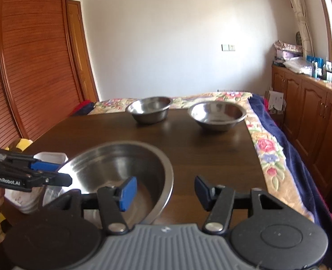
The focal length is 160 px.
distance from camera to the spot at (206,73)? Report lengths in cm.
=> About 197.7 centimetres from the camera.
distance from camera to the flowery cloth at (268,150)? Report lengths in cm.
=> About 64.9 centimetres from the camera.
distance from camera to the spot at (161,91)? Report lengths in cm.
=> About 223.5 centimetres from the camera.
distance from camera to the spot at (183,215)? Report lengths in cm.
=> About 18.6 centimetres from the camera.
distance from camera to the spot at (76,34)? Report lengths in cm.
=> About 177.8 centimetres from the camera.
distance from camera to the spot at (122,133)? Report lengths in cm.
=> About 39.9 centimetres from the camera.
